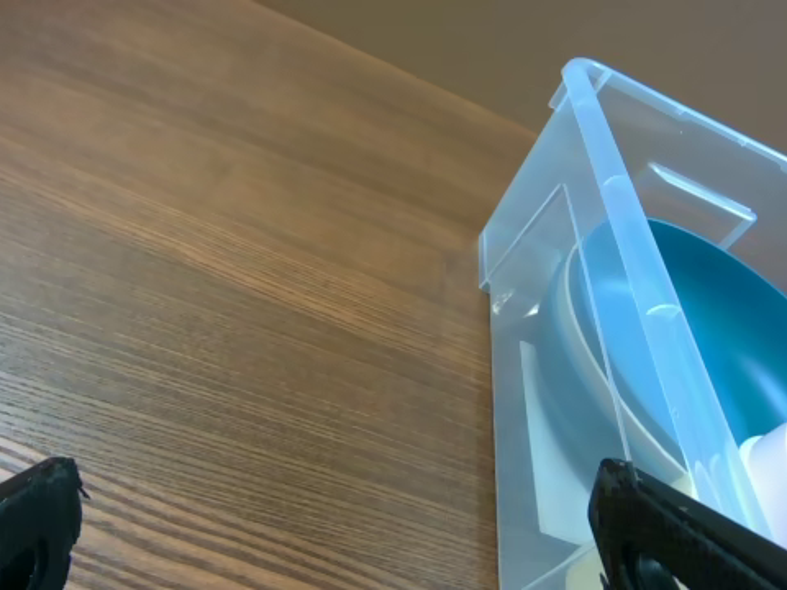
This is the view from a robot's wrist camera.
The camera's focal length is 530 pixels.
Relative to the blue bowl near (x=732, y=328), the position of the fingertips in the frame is lower.
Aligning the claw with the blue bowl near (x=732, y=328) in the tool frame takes 26.3 centimetres to the right and 10.3 centimetres down.
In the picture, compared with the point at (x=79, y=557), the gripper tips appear higher.
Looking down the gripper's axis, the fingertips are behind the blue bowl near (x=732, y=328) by 23.8 centimetres.
